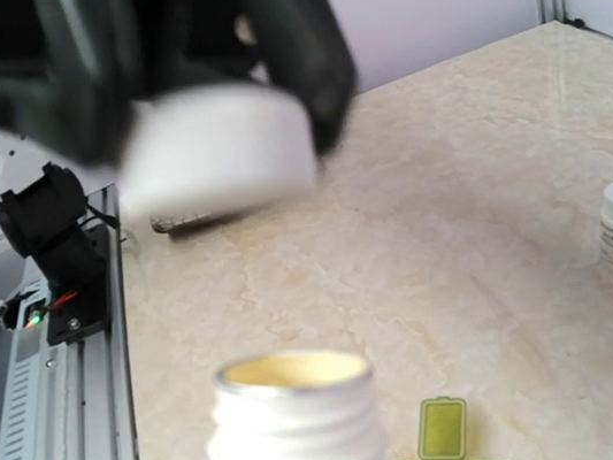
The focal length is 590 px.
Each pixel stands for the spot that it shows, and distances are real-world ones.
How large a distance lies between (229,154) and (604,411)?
1.184ft

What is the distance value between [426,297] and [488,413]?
0.404ft

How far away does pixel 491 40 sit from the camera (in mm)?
895

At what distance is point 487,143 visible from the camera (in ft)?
2.044

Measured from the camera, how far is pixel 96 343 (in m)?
0.541

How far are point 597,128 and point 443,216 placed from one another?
0.210 meters

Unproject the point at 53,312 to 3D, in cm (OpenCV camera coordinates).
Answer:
(-26.6, 8.6, 58.4)

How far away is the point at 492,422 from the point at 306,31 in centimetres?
34.4

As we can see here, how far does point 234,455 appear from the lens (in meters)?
0.068

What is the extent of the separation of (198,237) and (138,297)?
97 mm

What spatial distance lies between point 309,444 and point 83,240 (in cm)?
59.4

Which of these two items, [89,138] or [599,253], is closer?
[89,138]

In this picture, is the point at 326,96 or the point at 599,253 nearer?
the point at 326,96

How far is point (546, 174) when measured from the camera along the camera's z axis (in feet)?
1.800

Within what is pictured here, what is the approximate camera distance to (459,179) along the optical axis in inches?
22.96

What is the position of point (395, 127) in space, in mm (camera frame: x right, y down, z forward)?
(109, -126, 711)

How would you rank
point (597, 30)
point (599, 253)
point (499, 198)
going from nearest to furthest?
point (599, 253)
point (499, 198)
point (597, 30)

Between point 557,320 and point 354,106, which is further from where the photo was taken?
point 354,106

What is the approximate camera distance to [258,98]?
6.5 cm

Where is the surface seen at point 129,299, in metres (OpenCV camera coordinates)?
(-0.181, 0.071, 0.583)

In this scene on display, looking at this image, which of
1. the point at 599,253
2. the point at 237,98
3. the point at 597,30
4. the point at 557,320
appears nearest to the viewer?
the point at 237,98

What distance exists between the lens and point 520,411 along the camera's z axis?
360 millimetres

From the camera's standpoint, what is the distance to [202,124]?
6.2 centimetres
